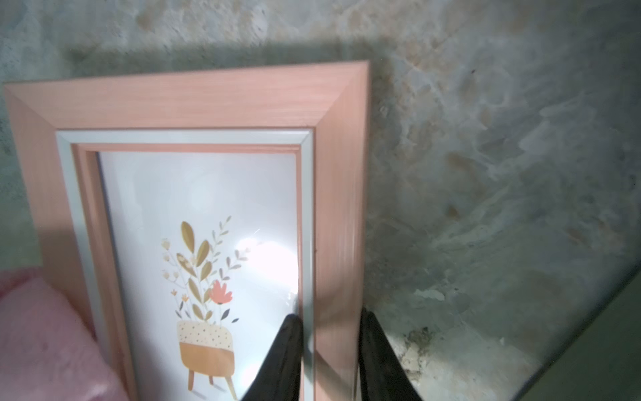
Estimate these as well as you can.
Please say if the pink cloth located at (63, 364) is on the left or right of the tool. Left.
